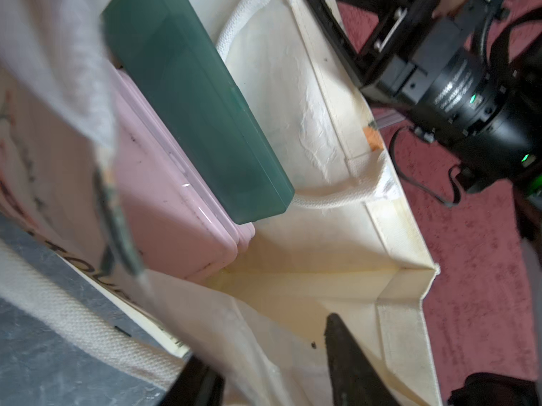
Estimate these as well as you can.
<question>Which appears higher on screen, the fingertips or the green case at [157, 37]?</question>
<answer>The green case at [157, 37].</answer>
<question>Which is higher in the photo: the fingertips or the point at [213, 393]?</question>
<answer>The fingertips.</answer>
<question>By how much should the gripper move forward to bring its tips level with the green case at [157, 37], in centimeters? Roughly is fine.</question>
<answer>12 centimeters.</answer>
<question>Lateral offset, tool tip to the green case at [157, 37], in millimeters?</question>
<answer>Left 79 millimeters.</answer>
